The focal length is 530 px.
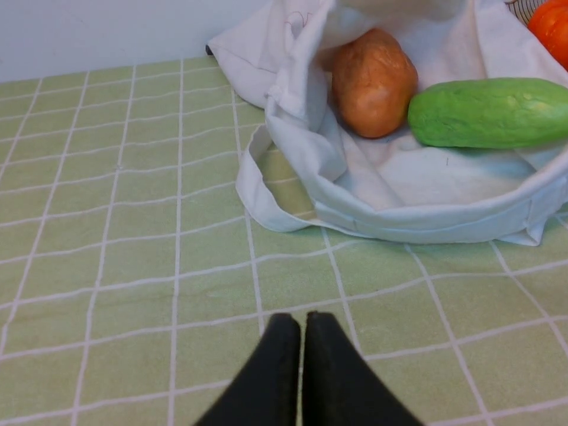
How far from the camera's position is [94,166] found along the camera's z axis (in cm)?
42.3

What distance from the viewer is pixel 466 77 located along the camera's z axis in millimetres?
387

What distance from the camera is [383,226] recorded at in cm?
30.1

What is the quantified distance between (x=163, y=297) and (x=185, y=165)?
0.429 ft

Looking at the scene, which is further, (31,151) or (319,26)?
(31,151)

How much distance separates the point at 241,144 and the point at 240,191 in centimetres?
8.2

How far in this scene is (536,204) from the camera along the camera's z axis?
0.981ft

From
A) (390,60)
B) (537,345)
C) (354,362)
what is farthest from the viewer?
(390,60)

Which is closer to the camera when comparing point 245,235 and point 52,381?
point 52,381

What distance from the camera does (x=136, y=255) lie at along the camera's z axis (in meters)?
0.34

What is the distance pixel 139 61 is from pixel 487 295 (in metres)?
0.42

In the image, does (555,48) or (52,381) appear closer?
(52,381)

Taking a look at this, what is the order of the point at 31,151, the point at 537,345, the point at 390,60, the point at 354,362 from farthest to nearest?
the point at 31,151 > the point at 390,60 > the point at 537,345 > the point at 354,362

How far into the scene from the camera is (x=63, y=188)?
404 mm

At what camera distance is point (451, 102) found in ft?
1.12

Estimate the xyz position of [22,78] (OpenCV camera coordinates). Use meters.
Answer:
(-0.264, -0.135, 0.548)

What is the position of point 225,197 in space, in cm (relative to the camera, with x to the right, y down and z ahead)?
(-4.1, -1.1, 37.9)

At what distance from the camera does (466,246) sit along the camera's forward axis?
0.32 m

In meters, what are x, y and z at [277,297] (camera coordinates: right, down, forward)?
(-0.004, 0.049, 0.306)

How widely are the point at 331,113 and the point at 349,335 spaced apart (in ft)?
0.58

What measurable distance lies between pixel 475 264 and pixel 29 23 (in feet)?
1.49

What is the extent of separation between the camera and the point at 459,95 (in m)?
0.34

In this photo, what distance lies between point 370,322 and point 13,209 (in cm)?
27.0
